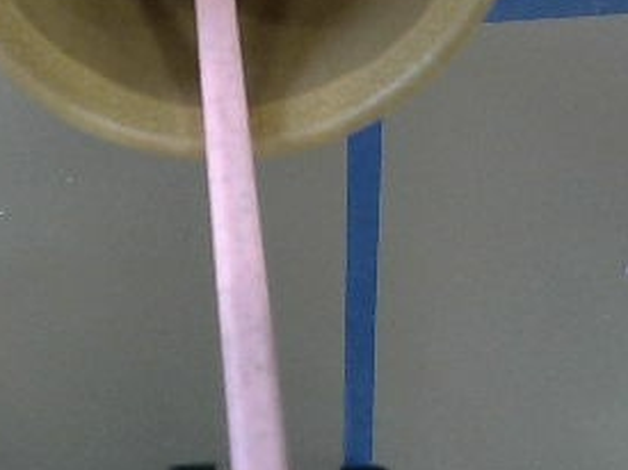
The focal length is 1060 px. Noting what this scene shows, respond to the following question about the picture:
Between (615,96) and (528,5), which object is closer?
(528,5)

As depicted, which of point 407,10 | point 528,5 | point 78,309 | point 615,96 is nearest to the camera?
point 407,10

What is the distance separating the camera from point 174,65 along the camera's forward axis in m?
0.176

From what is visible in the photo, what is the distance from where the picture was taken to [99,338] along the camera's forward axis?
34.9 centimetres

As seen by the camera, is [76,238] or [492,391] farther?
[492,391]

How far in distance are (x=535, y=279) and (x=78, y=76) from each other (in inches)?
8.70

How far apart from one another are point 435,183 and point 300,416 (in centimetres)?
10.3

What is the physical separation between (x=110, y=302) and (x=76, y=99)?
190mm

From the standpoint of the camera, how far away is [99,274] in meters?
0.334

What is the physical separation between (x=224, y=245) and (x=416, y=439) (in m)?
0.250

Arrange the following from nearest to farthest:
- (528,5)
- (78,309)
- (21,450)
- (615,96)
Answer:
(528,5) → (615,96) → (78,309) → (21,450)

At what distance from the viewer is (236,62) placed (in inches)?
6.38

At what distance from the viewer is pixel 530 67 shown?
0.997 feet

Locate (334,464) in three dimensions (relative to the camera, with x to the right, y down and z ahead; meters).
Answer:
(0.007, 0.082, 0.392)

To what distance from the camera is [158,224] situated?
0.324m

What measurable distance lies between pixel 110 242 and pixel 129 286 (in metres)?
0.018

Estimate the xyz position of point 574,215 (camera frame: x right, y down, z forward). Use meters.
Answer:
(0.079, -0.006, 0.336)

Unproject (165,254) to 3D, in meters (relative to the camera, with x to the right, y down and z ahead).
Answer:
(-0.046, 0.006, 0.331)

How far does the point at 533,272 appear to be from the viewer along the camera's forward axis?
13.70 inches

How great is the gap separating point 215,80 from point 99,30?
27 millimetres

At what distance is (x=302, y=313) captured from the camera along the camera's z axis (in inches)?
13.76

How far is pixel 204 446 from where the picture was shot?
0.382 metres
